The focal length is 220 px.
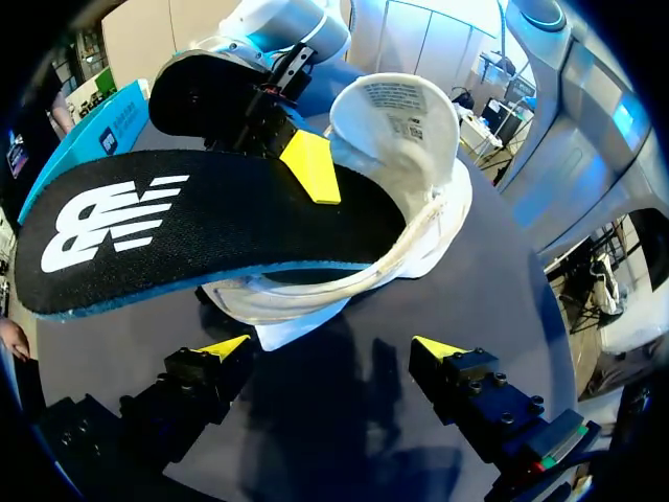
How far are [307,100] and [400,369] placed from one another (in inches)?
18.23

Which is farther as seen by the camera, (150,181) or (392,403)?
(392,403)

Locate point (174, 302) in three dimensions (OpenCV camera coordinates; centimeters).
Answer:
(-15.7, 4.6, 17.4)

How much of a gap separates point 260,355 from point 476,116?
261.8cm

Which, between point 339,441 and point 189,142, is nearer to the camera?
point 339,441

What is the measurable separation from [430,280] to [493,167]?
2.265 m

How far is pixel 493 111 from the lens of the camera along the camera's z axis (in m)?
1.418

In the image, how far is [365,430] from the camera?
0.139 metres

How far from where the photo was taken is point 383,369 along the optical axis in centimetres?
16.5

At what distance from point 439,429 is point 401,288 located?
14.6cm

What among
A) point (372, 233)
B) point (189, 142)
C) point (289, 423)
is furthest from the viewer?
point (189, 142)

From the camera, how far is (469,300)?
0.197m

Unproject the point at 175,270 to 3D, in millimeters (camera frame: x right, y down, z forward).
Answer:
(-44, 4, 51)

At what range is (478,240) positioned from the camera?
9.19 inches

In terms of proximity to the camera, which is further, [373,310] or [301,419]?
[373,310]

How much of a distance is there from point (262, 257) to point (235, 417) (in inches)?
6.31

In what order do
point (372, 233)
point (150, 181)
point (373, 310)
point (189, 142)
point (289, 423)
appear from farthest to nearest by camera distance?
point (189, 142)
point (373, 310)
point (289, 423)
point (372, 233)
point (150, 181)

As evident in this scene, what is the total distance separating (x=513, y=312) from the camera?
0.193m

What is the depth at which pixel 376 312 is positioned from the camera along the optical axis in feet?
0.616

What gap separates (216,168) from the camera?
0.079 metres

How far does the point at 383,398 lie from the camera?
0.153m

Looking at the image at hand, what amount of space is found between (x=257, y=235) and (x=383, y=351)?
0.149 meters

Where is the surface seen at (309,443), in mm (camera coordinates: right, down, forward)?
(-19, 153, 131)
